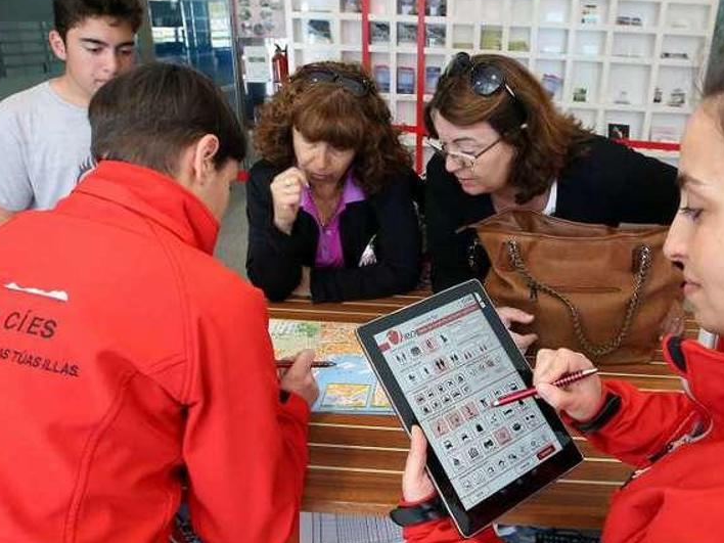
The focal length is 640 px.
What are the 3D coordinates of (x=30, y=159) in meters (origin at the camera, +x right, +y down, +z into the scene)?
(-0.93, -0.32, 1.98)

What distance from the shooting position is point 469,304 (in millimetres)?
1065

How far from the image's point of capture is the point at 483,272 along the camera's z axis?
1592 millimetres

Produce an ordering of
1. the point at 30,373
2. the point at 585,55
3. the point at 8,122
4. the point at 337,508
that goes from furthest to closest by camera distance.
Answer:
the point at 585,55
the point at 8,122
the point at 337,508
the point at 30,373

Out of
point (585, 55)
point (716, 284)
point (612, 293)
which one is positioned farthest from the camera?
point (585, 55)

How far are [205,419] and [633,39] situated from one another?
3.50 m

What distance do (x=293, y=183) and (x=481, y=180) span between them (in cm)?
51

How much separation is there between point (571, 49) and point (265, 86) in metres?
2.10

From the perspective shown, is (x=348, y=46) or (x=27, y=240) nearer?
(x=27, y=240)

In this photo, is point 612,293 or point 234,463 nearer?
point 234,463

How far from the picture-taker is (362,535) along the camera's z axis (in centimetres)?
152

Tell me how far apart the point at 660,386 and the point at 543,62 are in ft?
9.44

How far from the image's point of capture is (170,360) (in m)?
0.91

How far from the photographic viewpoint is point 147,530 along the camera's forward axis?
0.98 meters

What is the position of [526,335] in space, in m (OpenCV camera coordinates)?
(0.34, 0.13, 1.29)

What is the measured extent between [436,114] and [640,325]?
0.80m

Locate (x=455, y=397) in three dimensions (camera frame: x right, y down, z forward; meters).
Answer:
(0.15, 0.20, 0.98)

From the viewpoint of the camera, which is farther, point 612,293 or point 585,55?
point 585,55

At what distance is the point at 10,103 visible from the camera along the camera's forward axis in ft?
6.53

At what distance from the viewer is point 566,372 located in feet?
3.26

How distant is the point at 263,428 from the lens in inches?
38.9

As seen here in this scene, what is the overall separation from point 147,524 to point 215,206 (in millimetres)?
532

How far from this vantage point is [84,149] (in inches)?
77.4
